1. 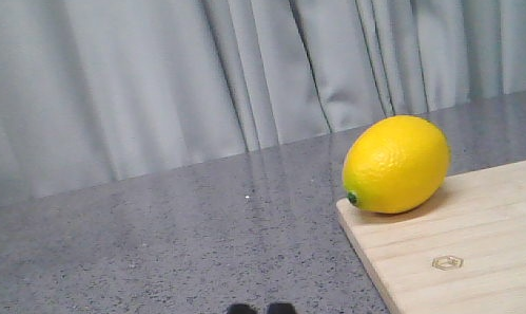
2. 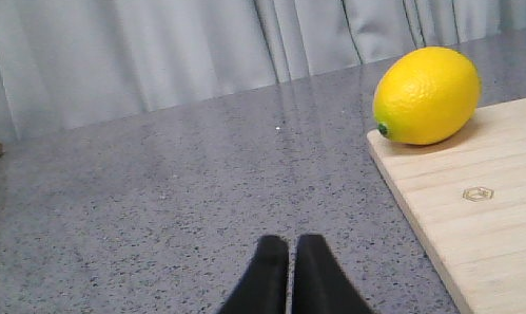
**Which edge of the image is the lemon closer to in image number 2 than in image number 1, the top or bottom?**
top

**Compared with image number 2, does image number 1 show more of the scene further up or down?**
up

